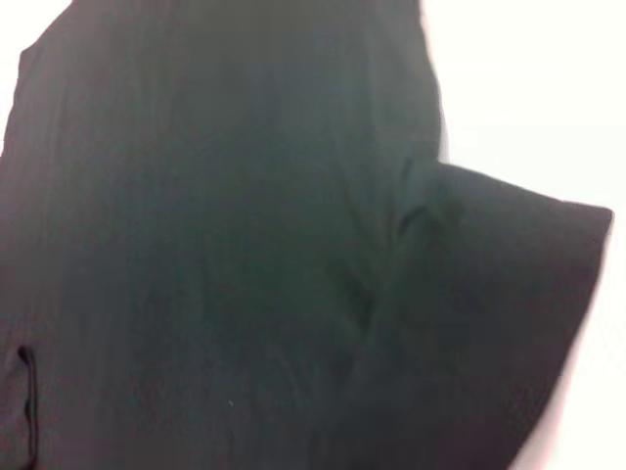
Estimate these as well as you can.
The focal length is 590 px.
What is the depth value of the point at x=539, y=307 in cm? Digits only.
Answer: 21.5
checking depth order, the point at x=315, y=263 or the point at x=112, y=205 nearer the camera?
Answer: point at x=315, y=263
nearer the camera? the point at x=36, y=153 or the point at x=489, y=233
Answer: point at x=489, y=233
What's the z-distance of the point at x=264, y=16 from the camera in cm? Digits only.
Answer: 40.3
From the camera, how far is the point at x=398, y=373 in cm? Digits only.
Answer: 24.0
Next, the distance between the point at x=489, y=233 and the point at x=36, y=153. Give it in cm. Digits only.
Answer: 51.0
